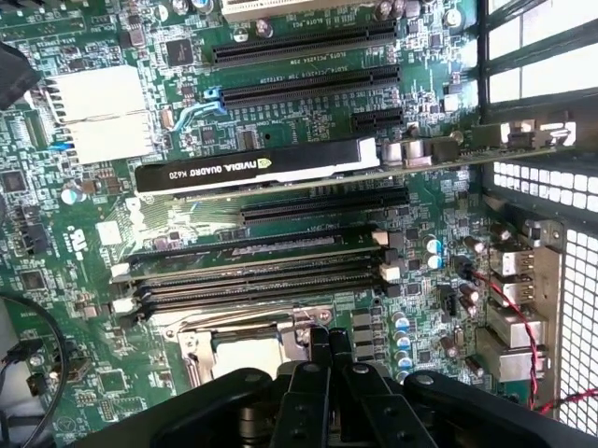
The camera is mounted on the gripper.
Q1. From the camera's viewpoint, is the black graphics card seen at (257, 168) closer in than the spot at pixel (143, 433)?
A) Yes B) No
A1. B

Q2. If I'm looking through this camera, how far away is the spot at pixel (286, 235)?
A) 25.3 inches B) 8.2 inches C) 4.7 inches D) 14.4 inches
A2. B

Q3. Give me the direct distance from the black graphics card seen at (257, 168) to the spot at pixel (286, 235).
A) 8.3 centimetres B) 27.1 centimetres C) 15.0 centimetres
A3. A

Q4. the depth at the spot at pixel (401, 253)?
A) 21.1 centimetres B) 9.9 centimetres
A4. A

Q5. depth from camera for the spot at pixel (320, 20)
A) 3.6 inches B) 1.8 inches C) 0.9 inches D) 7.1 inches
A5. D

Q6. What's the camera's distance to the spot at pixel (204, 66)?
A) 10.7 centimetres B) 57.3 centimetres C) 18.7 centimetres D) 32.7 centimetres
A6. C

